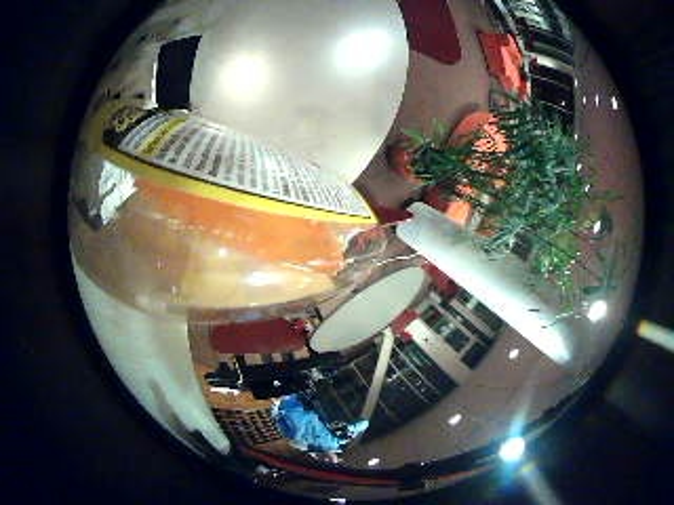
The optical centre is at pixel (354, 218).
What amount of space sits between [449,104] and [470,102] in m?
0.725

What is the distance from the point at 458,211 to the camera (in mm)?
2012

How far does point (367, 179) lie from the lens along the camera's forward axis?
140.9 cm

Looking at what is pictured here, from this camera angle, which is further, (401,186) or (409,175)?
(401,186)

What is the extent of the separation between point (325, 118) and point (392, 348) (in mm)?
6349

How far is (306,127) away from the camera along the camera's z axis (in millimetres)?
295

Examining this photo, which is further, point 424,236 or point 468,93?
point 468,93

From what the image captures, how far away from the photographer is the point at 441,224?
4.645 feet

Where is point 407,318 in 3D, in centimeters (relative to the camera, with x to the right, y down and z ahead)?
(75.8, 162.3, 202.9)

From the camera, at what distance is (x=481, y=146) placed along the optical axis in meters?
1.423

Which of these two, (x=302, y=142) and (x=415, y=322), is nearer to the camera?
(x=302, y=142)

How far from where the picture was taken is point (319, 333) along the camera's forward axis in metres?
0.699

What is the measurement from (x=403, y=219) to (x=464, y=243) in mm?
986

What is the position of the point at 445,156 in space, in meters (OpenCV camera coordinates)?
(0.519, -0.317, 0.832)

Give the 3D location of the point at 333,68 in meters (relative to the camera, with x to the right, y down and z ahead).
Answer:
(-0.049, -0.300, 0.260)

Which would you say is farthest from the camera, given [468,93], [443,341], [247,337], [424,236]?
[443,341]

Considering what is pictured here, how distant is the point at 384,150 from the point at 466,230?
105.9cm

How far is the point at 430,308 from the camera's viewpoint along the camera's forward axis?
180.21 inches

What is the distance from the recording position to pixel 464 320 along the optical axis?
372.0 centimetres

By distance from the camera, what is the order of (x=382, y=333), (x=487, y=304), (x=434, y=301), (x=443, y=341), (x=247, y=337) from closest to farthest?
(x=247, y=337)
(x=487, y=304)
(x=443, y=341)
(x=382, y=333)
(x=434, y=301)

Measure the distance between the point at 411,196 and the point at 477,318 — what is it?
4786 millimetres

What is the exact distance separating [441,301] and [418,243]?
4486 millimetres

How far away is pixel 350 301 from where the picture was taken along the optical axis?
70.0cm
